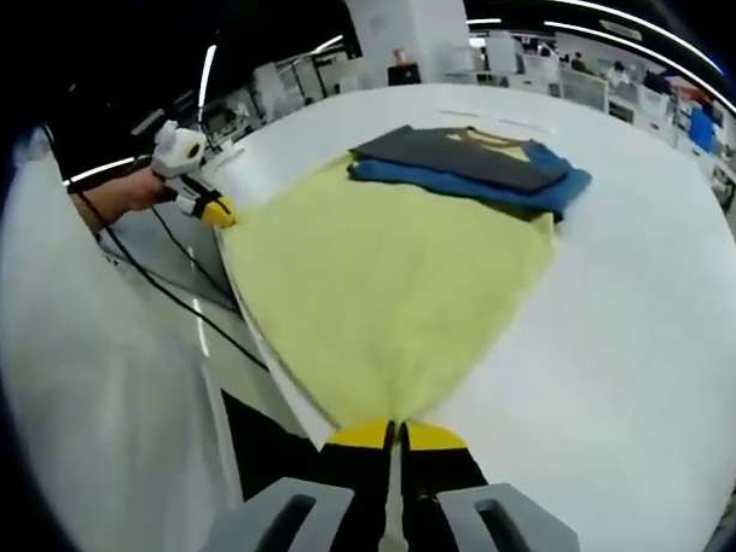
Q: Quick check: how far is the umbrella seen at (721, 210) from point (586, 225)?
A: I can't find the umbrella in this picture.
